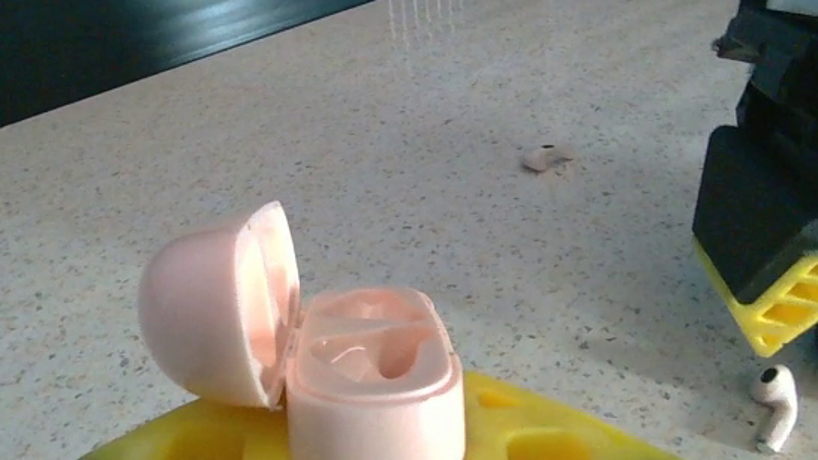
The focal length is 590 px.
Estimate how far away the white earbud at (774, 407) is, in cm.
19.2
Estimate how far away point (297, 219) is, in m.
0.339
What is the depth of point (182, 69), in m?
0.568
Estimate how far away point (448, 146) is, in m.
0.386
